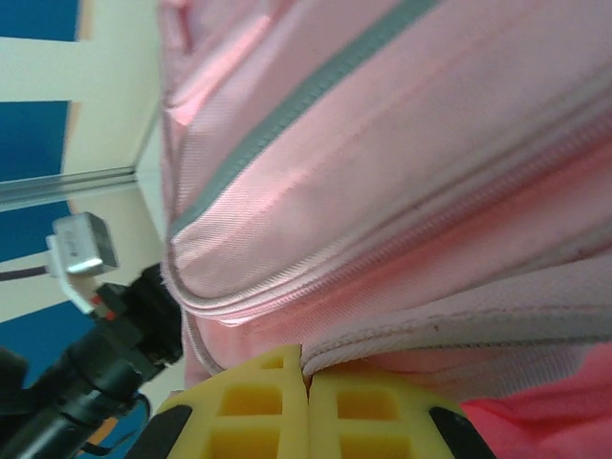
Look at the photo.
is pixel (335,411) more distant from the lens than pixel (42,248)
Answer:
No.
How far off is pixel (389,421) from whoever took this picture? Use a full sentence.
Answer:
The range from the camera to pixel (389,421) is 61 millimetres.
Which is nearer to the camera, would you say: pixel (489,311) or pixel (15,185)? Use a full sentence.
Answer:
Comparing how far pixel (489,311) and pixel (15,185) are from the camera, the nearer is pixel (489,311).
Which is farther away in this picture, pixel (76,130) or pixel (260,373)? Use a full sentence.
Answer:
Of pixel (76,130) and pixel (260,373), the one sitting further away is pixel (76,130).
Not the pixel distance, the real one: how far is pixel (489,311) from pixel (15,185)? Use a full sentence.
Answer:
Measured in 3D, the distance from pixel (489,311) to pixel (15,185) is 898 millimetres.
